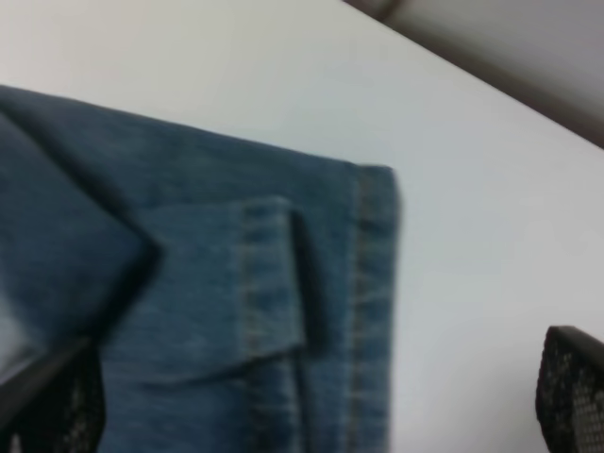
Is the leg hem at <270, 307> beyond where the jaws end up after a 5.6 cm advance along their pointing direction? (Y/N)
Y
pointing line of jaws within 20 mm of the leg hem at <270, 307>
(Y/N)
N
